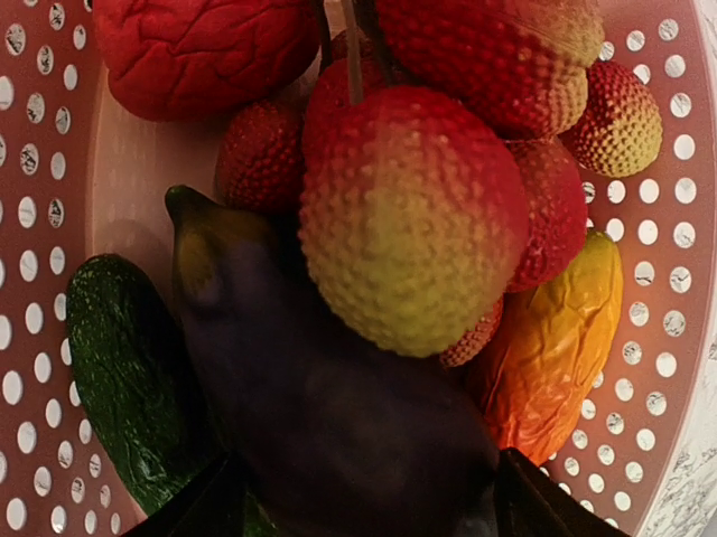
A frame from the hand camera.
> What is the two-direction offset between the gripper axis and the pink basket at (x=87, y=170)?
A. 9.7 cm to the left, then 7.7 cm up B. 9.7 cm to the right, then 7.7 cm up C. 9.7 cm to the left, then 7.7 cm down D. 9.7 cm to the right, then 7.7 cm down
A.
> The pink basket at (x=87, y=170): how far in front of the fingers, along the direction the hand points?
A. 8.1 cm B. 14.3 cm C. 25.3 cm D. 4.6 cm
D.
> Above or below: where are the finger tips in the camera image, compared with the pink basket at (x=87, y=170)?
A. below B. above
A.
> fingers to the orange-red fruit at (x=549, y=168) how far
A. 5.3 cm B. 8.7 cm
B.
